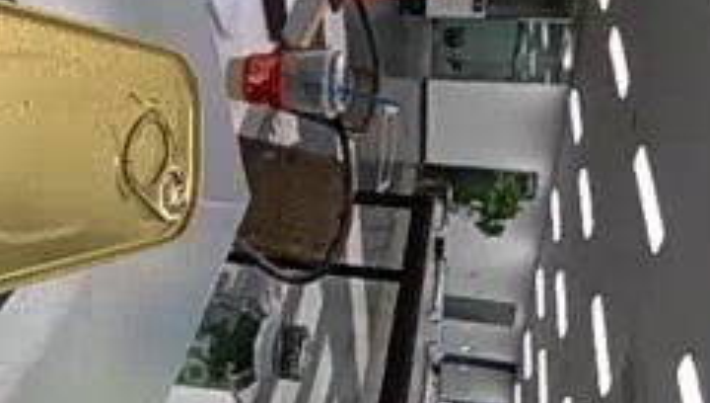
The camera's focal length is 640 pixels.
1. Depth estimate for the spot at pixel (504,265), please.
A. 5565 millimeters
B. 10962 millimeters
B
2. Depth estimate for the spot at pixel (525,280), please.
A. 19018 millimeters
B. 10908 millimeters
B
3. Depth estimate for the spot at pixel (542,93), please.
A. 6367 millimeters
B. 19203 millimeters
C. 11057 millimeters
C
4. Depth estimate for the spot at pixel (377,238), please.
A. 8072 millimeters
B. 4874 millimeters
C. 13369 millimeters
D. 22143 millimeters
A
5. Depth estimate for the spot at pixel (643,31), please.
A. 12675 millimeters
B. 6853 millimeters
B
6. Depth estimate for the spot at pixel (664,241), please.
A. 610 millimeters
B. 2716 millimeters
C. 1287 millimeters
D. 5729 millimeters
D
